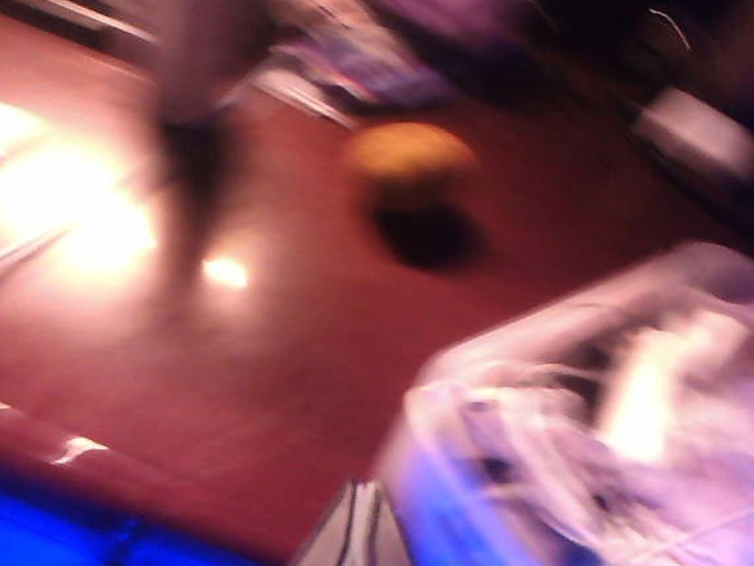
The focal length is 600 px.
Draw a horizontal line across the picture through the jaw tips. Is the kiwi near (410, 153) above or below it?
Above.
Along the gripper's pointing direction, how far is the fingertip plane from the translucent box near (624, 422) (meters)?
Around 0.135 m.
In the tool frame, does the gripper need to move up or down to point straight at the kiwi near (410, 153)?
Down.
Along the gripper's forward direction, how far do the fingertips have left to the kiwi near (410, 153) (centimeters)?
Around 29.0 cm.
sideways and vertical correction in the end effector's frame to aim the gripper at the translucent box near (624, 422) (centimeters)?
Right 9.8 cm and down 11.9 cm.
